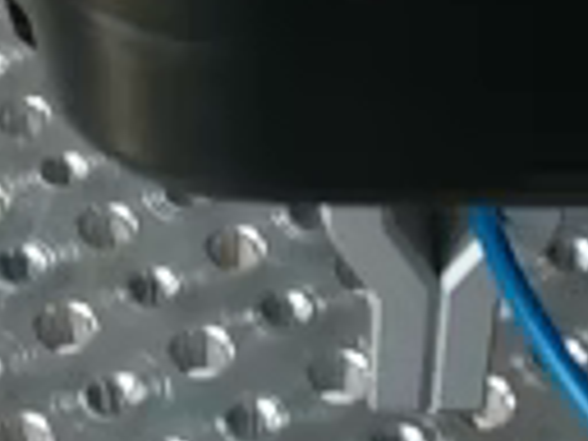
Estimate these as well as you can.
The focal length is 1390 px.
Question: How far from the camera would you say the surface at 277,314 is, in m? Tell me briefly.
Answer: Approximately 0.204 m.

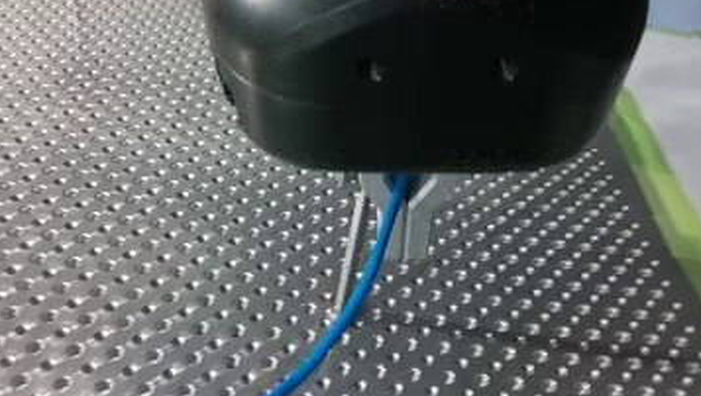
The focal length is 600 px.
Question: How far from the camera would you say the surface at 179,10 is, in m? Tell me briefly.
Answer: Approximately 0.622 m.

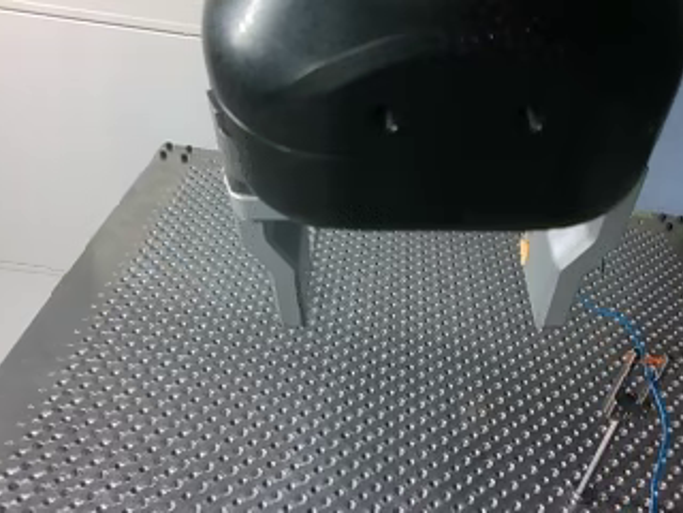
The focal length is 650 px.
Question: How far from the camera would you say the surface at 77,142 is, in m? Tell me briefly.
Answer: Approximately 1.582 m.

